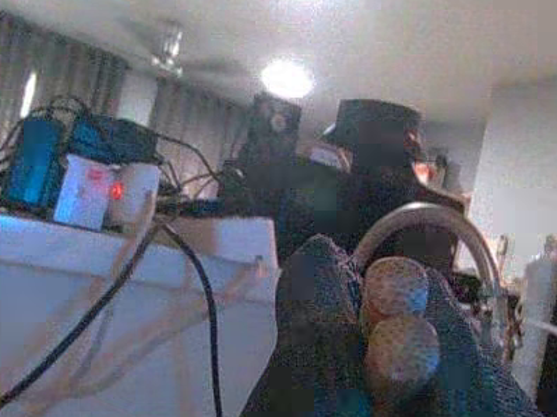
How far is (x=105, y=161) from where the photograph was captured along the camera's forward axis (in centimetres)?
55.8

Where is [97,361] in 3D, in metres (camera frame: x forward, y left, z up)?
(0.509, 0.162, -0.139)

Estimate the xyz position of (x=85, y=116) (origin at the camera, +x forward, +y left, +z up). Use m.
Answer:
(0.550, 0.178, 0.083)

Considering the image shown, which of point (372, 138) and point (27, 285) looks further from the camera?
point (372, 138)

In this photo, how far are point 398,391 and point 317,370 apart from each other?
1.0 cm

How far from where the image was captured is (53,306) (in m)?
0.48

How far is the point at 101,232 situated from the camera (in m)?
0.51

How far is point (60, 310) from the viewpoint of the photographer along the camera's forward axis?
485 millimetres

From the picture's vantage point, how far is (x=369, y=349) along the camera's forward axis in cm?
7.1

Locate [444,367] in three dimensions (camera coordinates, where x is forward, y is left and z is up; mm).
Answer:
(67, -20, -20)

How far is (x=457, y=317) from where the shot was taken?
0.251 feet

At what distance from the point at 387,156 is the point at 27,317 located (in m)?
0.54

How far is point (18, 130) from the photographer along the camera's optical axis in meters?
0.53

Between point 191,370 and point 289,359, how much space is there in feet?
1.71

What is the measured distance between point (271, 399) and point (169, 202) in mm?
531

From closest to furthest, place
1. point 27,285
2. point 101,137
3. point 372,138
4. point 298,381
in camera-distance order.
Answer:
1. point 298,381
2. point 27,285
3. point 101,137
4. point 372,138

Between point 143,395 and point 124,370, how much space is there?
3.3cm

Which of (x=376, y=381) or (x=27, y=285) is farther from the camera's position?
(x=27, y=285)

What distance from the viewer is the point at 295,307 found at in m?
0.08

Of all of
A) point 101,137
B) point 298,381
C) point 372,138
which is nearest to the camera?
point 298,381

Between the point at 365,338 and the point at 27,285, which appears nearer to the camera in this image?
the point at 365,338

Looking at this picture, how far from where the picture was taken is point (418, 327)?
0.230 ft

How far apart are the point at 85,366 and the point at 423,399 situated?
19.39 inches
